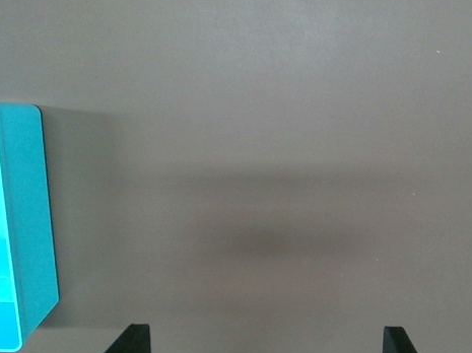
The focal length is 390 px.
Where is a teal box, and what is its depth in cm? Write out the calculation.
Location: (13, 229)
Edge pixels: (12, 103), (12, 351)
Span in pixels = 351 - 103 = 248 px
Real span ≈ 32.5 cm
Distance = focal length × real span / span in pixels = 390 × 32.5 / 248 = 51.1 cm
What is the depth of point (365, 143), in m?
0.542
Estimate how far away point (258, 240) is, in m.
0.579
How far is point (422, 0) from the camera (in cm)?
49.5
